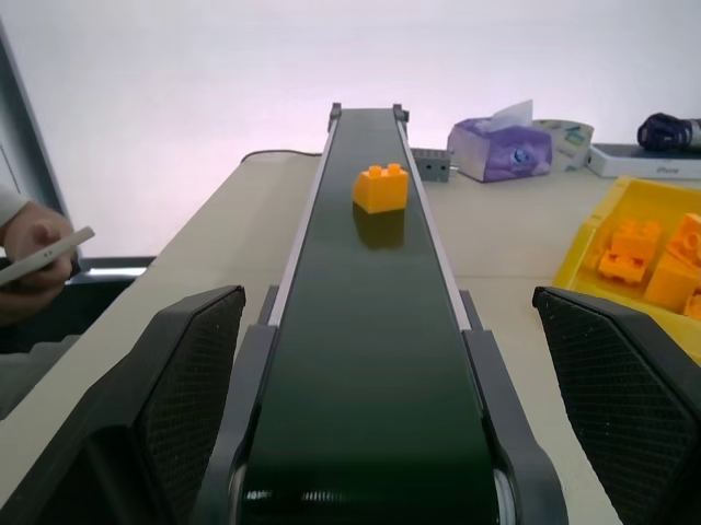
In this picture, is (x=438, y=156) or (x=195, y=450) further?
(x=438, y=156)

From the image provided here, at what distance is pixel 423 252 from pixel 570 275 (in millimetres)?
113

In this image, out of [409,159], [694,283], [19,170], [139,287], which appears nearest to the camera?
[694,283]

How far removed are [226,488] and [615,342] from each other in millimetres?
108

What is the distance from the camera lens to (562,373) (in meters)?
0.093

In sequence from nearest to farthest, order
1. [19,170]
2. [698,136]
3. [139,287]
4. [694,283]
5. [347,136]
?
[694,283]
[139,287]
[347,136]
[698,136]
[19,170]

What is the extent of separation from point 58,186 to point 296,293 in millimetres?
1069

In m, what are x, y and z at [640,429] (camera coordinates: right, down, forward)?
(0.045, 0.026, 0.067)

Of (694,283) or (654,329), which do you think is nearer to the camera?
(654,329)

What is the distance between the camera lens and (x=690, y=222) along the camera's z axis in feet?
1.077

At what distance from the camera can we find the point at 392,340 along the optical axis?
18.5cm

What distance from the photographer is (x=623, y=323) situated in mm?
74

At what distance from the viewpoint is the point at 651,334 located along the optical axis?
0.239 ft

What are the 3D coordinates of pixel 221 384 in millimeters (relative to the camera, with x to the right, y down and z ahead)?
(-26, 25, 88)

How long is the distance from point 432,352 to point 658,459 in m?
0.117

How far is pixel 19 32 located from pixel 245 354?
1073 millimetres

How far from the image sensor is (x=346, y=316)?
201mm

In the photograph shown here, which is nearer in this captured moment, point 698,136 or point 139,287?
point 139,287

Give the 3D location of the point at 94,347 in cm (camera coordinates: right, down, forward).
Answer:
(-18.0, 5.9, 30.2)

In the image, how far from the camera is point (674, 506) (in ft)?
0.197

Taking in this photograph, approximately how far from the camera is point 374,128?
1.902ft

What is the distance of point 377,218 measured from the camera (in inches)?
12.11

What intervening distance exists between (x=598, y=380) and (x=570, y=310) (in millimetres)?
16
